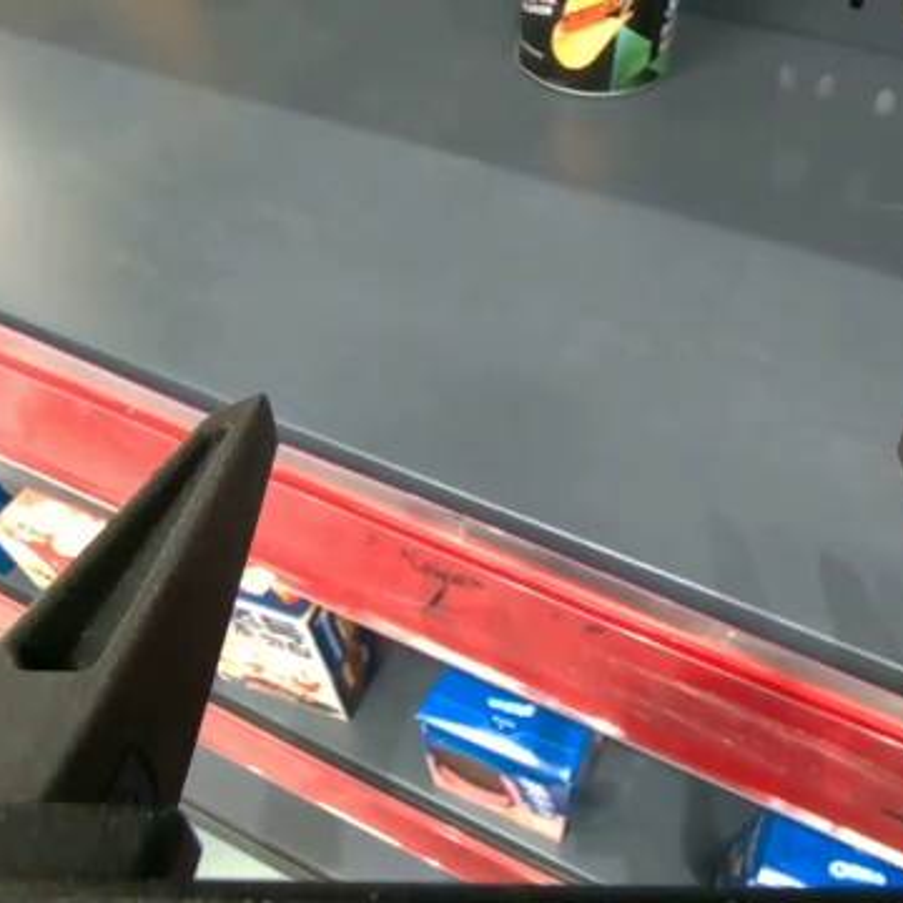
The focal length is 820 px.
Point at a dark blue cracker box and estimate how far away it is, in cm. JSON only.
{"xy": [507, 751], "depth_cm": 42.5}
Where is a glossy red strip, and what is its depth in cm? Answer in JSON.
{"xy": [686, 688], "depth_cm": 21.4}
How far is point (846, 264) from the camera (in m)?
0.281
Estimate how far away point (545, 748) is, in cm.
42.5
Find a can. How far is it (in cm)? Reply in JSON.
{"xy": [593, 46], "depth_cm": 32.7}
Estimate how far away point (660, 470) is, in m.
0.231
